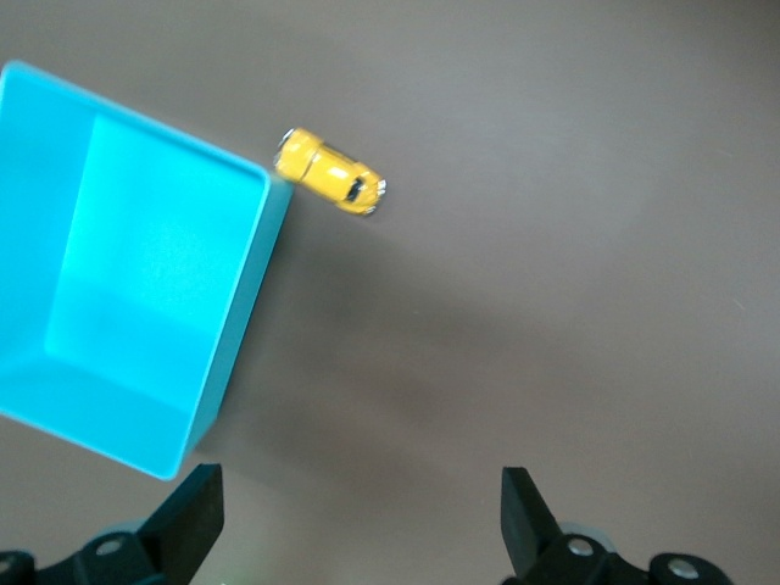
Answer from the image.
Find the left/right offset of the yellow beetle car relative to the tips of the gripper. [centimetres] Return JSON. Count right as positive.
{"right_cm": -7.3}
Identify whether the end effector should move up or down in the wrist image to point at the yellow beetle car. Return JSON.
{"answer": "up"}
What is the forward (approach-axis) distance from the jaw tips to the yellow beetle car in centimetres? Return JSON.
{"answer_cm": 30.5}
